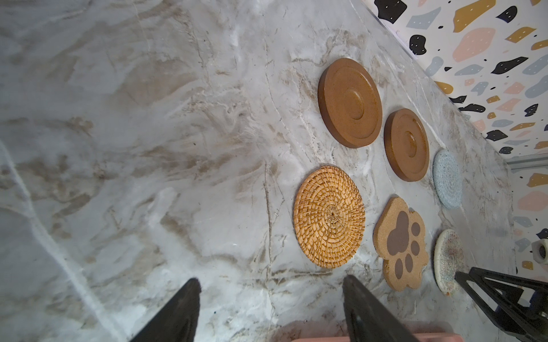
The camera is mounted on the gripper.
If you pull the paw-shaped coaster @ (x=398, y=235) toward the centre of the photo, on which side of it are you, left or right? Left
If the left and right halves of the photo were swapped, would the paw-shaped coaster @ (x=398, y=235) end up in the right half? No
